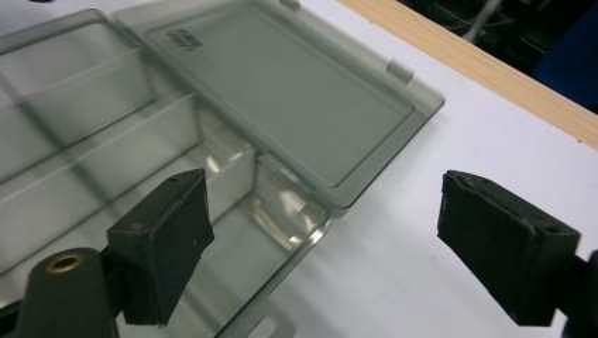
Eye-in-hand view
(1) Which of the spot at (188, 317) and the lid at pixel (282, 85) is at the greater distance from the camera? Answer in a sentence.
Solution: Of the spot at (188, 317) and the lid at pixel (282, 85), the one farther from the camera is the lid at pixel (282, 85).
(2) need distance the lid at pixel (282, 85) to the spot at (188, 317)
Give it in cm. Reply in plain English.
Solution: Straight-line distance, the lid at pixel (282, 85) to the spot at (188, 317): 16.7 cm.
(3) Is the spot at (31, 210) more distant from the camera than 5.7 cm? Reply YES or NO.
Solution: YES
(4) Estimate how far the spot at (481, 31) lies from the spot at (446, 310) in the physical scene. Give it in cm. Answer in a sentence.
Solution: The real-world distance between the spot at (446, 310) and the spot at (481, 31) is approximately 170.2 cm.
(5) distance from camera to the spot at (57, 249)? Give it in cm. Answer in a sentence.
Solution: The image puts the spot at (57, 249) at a depth of 15.1 cm.
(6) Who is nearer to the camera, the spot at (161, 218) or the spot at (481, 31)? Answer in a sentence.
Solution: Between the spot at (161, 218) and the spot at (481, 31), the lens is nearest to the spot at (161, 218).
